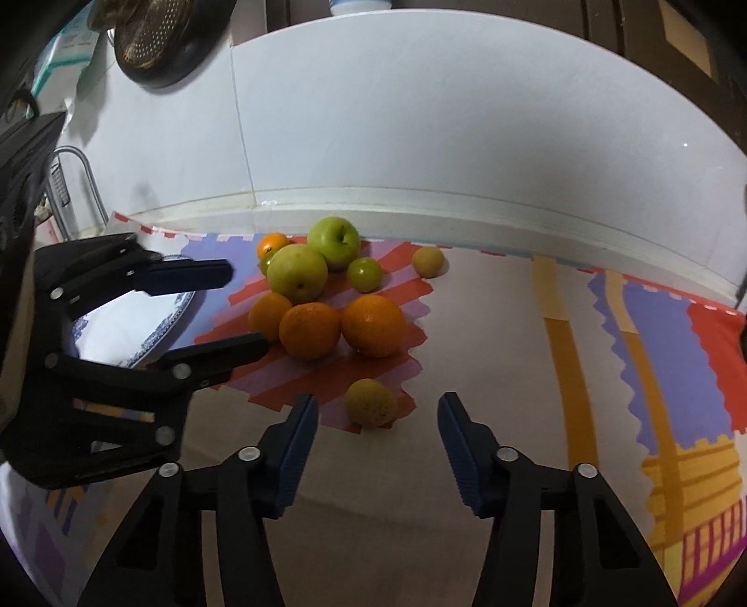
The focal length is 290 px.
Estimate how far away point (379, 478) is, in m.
0.13
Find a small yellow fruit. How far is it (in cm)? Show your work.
Pixel: (369, 403)
Endpoints: (359, 380), (380, 425)
Apparent size = sqrt((380 - 359)^2 + (425 - 380)^2) = 50 px
Physical size ≈ 2.7 cm
Distance from the camera = focal length * physical size / apparent size = 290 * 2.7 / 50 = 15.7 cm
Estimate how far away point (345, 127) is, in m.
0.23
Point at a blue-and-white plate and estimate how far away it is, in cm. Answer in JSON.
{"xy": [136, 317], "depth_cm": 23.3}
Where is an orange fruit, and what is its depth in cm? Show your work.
Pixel: (374, 325)
Endpoints: (341, 326), (406, 326)
Apparent size = 406 - 341 = 65 px
Physical size ≈ 3.9 cm
Distance from the camera = focal length * physical size / apparent size = 290 * 3.9 / 65 = 17.4 cm
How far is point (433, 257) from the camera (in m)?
0.24
